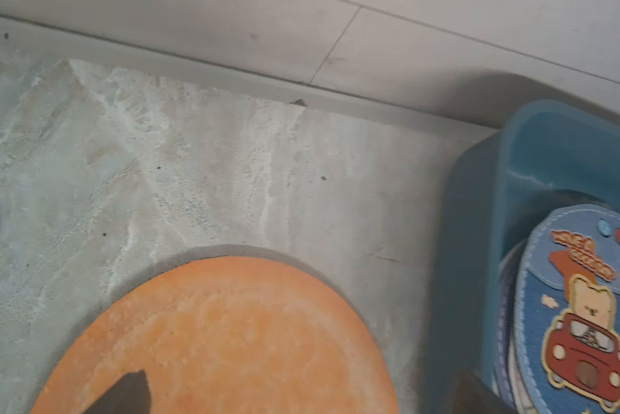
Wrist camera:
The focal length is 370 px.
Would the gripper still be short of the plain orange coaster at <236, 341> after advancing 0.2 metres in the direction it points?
Nope
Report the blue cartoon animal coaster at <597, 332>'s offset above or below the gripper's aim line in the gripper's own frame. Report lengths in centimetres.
Down: 13.3 centimetres
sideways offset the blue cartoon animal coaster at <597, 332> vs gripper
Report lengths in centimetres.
Right: 21.5 centimetres
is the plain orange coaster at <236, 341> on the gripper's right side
Nope
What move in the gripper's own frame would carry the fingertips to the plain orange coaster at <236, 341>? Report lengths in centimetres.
Left: 4.0 centimetres, then down: 9.1 centimetres, then forward: 8.4 centimetres
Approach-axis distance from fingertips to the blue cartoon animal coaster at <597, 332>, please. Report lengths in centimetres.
12.6 centimetres
